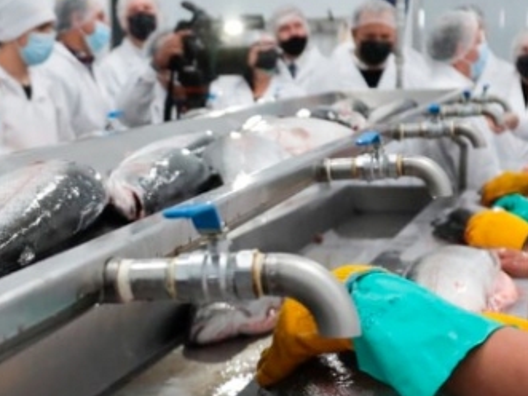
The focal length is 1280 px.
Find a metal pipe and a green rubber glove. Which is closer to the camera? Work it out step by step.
Metal pipe: pixel (236, 283), depth: about 120.6 cm
Green rubber glove: pixel (415, 342), depth: about 137.3 cm
Compare the depths: 120.6 < 137.3
Answer: metal pipe
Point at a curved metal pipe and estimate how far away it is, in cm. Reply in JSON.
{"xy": [311, 293], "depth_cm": 117.9}
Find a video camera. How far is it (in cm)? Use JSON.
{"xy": [200, 63], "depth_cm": 336.6}
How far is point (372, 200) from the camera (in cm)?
323.5
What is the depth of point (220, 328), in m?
2.031
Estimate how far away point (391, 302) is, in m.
1.389
